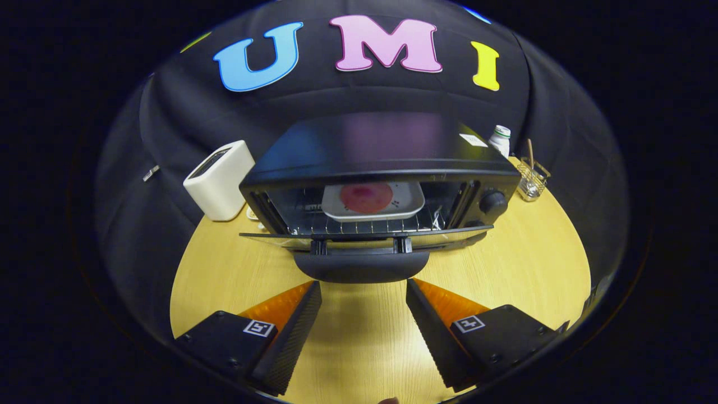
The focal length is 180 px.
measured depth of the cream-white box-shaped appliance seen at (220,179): 33.1 centimetres.
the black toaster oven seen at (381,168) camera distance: 16.7 centimetres.
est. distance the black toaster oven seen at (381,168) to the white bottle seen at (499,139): 37.1 centimetres.
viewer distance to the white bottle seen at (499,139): 31.8 centimetres.
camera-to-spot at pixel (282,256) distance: 29.5 centimetres.
